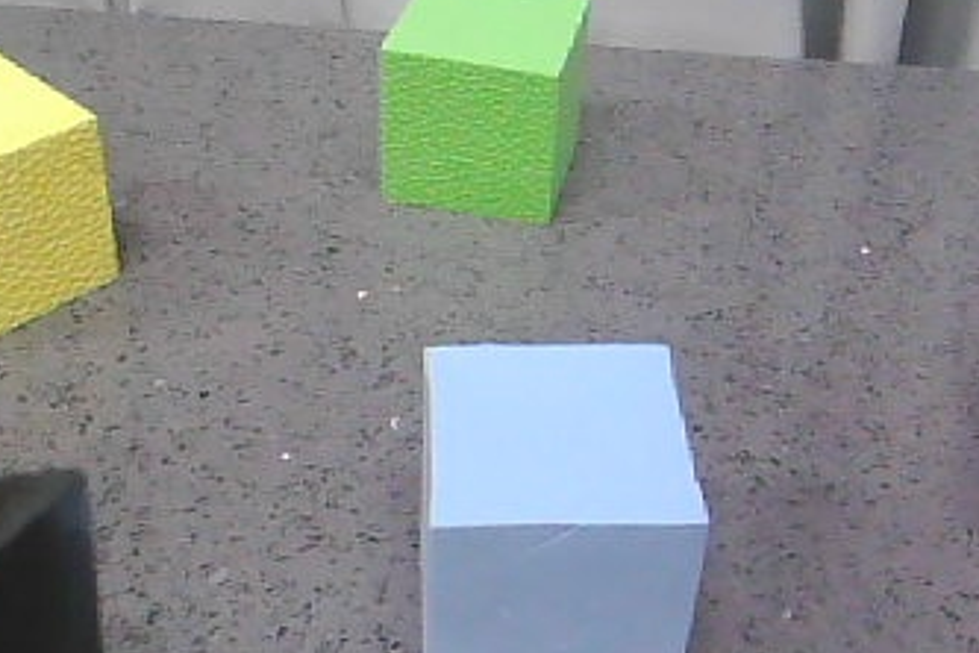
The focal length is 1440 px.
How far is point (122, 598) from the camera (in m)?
0.35
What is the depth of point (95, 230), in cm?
44.2
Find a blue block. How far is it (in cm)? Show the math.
Position in the image: (562, 507)
Edges: (424, 527), (707, 527)
Size in the image = 707 − 424 = 283 px
Real size ≈ 6.0 cm
Depth = focal length × real size ÷ size in the image = 1440 × 6.0 ÷ 283 = 30.5 cm
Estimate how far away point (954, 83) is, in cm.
60.7
